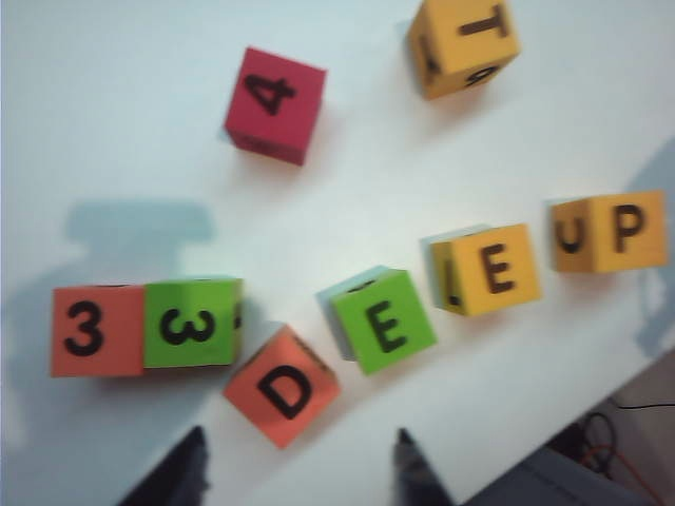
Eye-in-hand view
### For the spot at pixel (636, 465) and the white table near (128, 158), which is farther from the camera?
spot at pixel (636, 465)

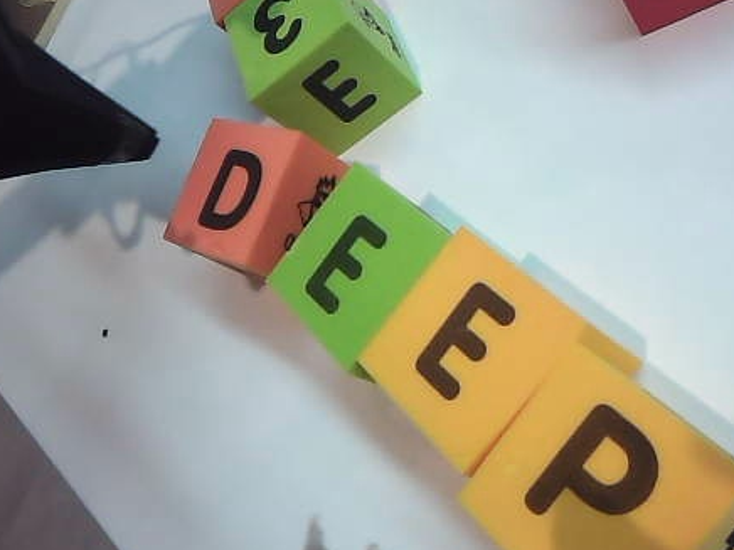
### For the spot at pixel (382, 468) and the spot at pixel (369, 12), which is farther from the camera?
spot at pixel (369, 12)

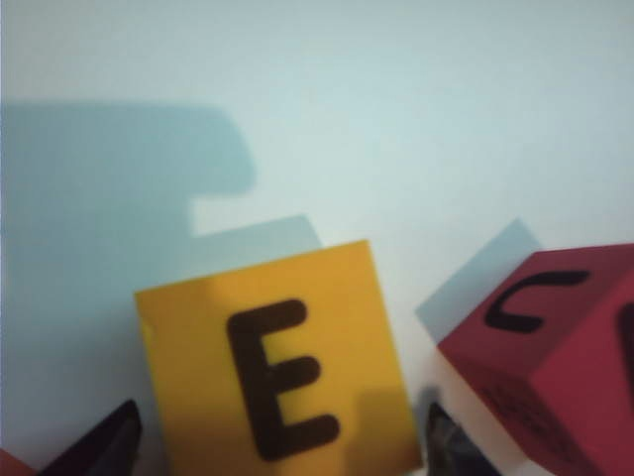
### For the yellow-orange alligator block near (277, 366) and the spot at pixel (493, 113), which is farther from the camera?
spot at pixel (493, 113)

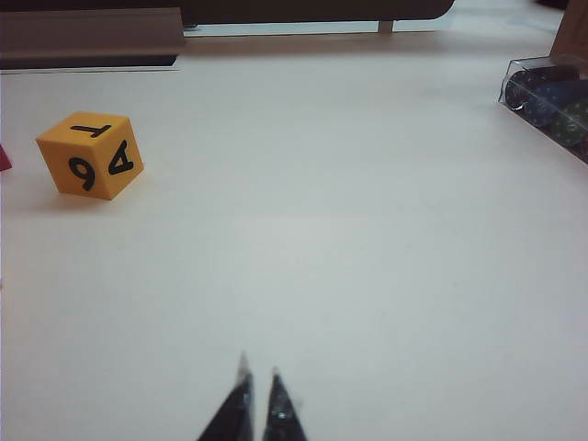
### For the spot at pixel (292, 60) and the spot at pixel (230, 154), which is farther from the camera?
spot at pixel (292, 60)

